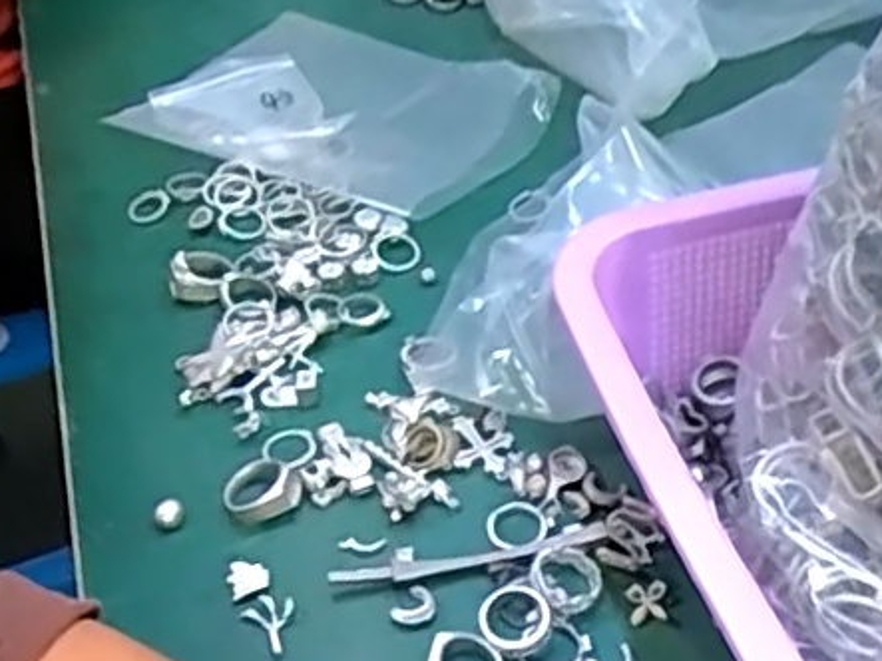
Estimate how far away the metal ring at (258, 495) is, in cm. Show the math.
Edge pixels: (222, 493), (304, 493)
Real size ≈ 3.0 cm
Apparent size = 304 - 222 = 82 px
Focal length ≈ 1120 px
Depth = focal length × real size / apparent size = 1120 × 3.0 / 82 = 41.0 cm
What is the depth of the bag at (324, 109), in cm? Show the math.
Edge pixels: (105, 120), (558, 80)
Real size ≈ 23.7 cm
Apparent size = √((558 - 105)² + (120 - 80)²) = 455 px
Depth = focal length × real size / apparent size = 1120 × 23.7 / 455 = 58.3 cm
